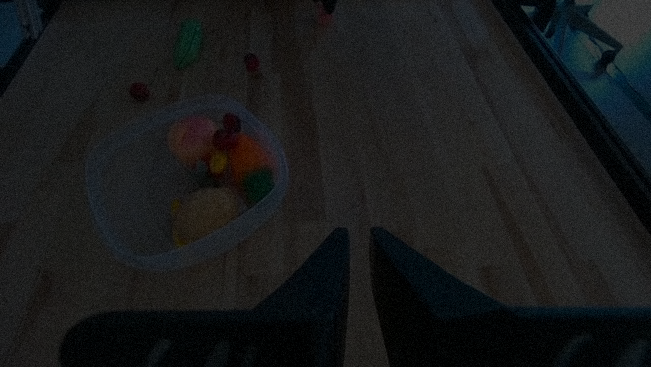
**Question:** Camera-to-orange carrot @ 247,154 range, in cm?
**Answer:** 33.1

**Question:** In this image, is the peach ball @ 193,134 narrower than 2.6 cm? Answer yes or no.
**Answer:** No.

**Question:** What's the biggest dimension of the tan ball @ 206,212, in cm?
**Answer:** 5.8

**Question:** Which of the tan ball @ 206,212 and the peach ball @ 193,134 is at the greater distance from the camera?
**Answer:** peach ball

